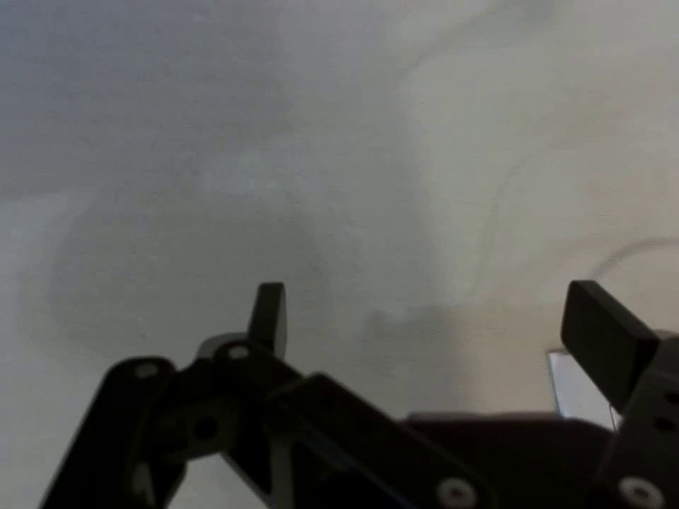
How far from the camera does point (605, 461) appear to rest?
7.7 cm

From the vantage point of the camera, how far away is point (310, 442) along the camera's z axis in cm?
8.7

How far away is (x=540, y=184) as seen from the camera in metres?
0.310

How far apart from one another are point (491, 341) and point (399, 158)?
12.9cm

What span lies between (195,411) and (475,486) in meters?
0.065

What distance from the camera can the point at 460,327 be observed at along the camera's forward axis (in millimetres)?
297

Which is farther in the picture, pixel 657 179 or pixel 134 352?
pixel 134 352

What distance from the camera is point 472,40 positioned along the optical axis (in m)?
0.353

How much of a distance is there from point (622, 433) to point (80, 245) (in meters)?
0.349

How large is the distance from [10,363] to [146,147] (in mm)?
172

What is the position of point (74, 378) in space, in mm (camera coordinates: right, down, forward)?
(-179, 84, 347)

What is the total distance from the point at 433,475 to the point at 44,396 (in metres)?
0.349

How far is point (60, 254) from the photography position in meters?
0.348

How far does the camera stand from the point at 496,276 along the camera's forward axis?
0.300 m

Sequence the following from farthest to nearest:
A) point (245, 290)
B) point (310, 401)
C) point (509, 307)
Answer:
point (245, 290)
point (509, 307)
point (310, 401)

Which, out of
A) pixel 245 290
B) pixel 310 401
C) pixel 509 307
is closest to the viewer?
pixel 310 401

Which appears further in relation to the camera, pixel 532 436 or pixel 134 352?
pixel 134 352

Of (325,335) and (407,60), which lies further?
(407,60)

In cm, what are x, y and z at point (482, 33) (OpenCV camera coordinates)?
(9.7, -15.0, 35.4)

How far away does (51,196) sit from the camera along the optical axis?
0.354 metres

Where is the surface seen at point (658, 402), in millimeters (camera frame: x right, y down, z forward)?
(56, 26, 93)

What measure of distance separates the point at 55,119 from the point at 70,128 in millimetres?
12

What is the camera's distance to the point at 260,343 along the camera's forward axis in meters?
0.124
